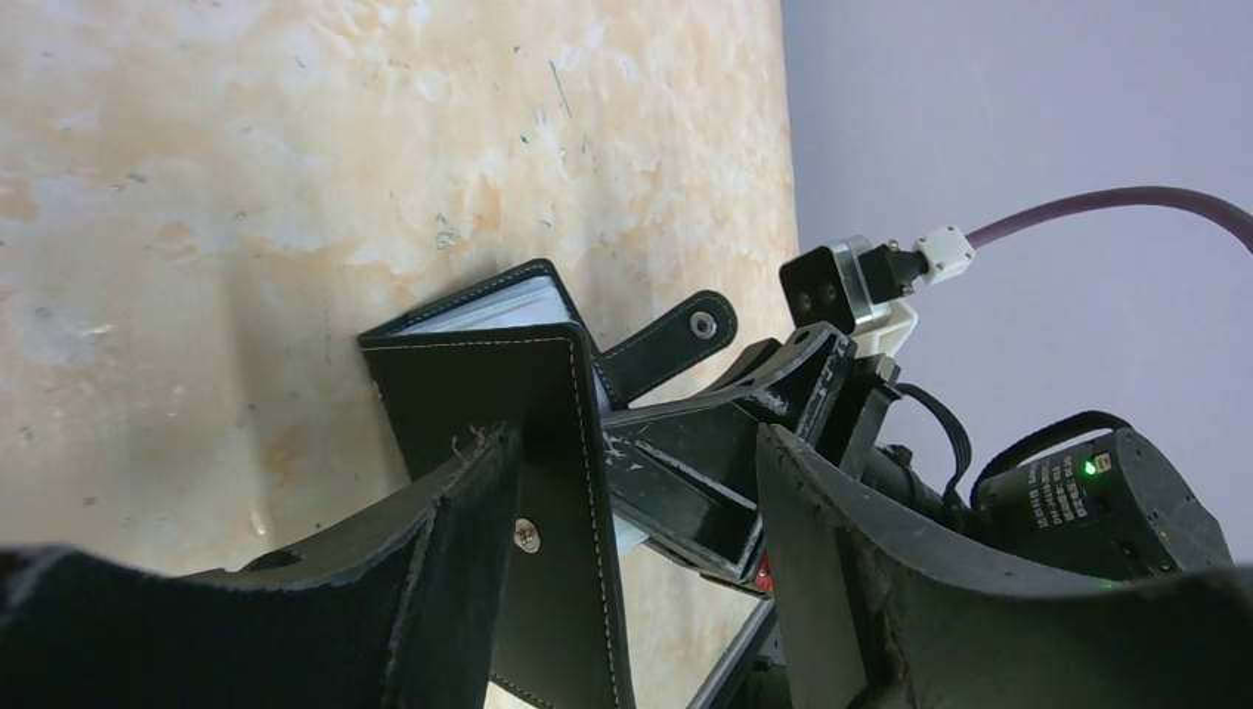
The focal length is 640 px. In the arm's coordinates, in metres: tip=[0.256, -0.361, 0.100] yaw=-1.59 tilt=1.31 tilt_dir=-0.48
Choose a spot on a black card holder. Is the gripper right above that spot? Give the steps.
Black card holder: pixel (458, 380)
Spot straight below the gripper: (402, 442)
Error right in the picture ≈ -0.019 m (measured parallel to the ground, though from here the point appears right of the landing spot)
Error up in the picture ≈ 0.014 m
Picture right, in the arm's axes = (cos(yaw), sin(yaw)) = (cos(-1.59), sin(-1.59)) = (-0.019, -1.000)
Picture up, in the arm's axes = (-sin(yaw), cos(yaw)) = (1.000, -0.019)
Move = error right × picture right + error up × picture up = -0.019 × (-0.019, -1.000) + 0.014 × (1.000, -0.019) = (0.014, 0.019) m
Target = tip + move = (0.256, -0.361) + (0.014, 0.019) = (0.270, -0.342) m
Distance to move = √(0.014² + 0.019²) = 0.024 m
Lined up (within 0.02 m)? 0.024 ≥ 0.02, so no
